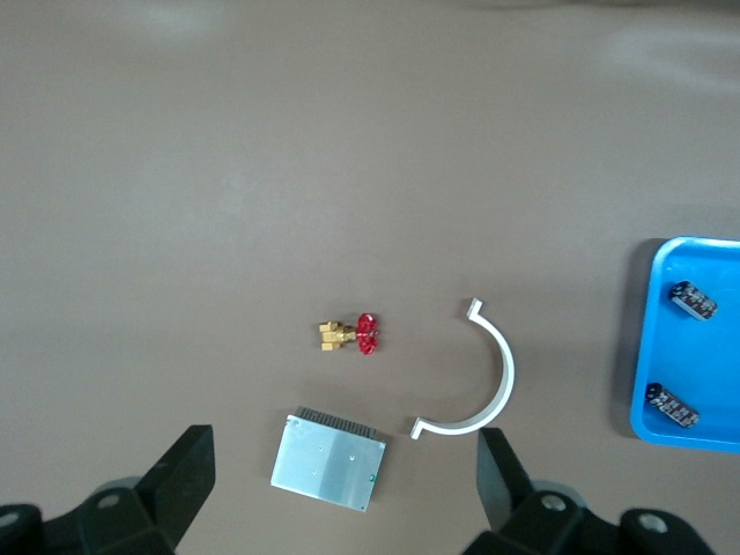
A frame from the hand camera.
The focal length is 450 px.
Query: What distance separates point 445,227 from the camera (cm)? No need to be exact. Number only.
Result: 58
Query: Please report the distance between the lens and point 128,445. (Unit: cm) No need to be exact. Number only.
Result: 62
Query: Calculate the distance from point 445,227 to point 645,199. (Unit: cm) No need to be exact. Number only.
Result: 26
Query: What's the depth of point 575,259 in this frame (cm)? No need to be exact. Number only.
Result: 58
